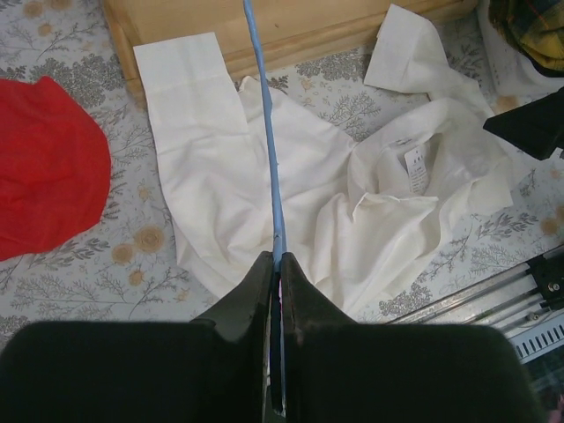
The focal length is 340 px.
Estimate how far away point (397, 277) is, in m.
0.490
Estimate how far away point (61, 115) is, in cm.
46.1
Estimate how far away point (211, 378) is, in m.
0.038
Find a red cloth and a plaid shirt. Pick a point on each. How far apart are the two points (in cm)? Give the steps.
Red cloth: at (55, 166), depth ≈ 45.6 cm
Plaid shirt: at (530, 24), depth ≈ 41.3 cm
Difference in the image plane ≈ 62.9 cm
Depth difference = 45.6 − 41.3 = 4.3 cm
Straight-line distance = √(difference in the image plane² + depth difference²) = √(62.9² + 4.3²) = 63.0 cm
